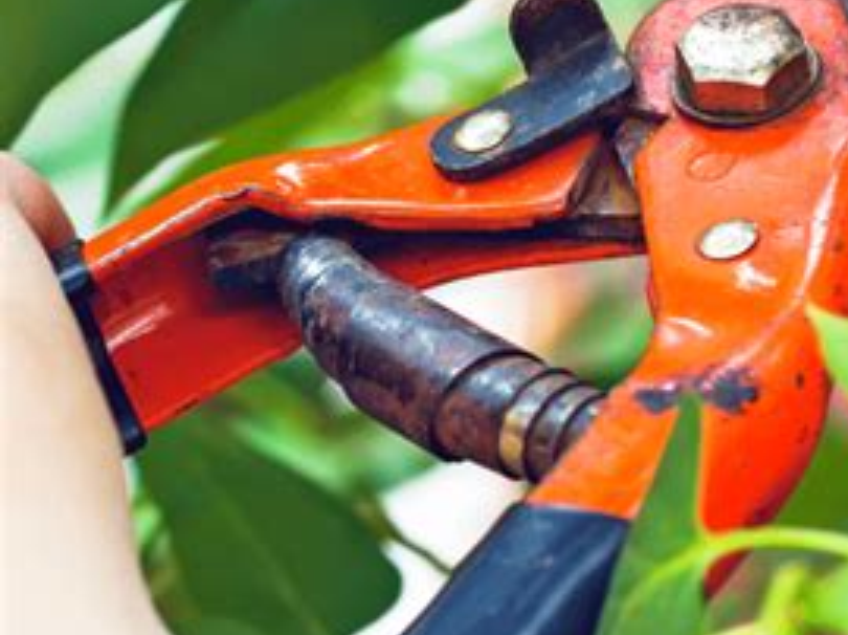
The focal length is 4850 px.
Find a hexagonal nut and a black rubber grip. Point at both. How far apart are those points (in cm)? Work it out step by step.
Hexagonal nut: pixel (742, 67), depth: about 50.0 cm
Black rubber grip: pixel (95, 344), depth: about 50.6 cm
Gap in the image plane: about 7.3 cm
Depth gap = 50.6 - 50.0 = 0.6 cm
Distance = sqrt(gap in the image plane^2 + depth gap^2) = sqrt(7.3^2 + 0.6^2) = 7.3 cm
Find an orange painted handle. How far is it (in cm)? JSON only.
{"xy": [752, 287], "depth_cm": 48.0}
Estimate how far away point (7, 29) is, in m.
0.562
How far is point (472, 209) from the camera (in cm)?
50.5
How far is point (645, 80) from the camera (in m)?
0.516
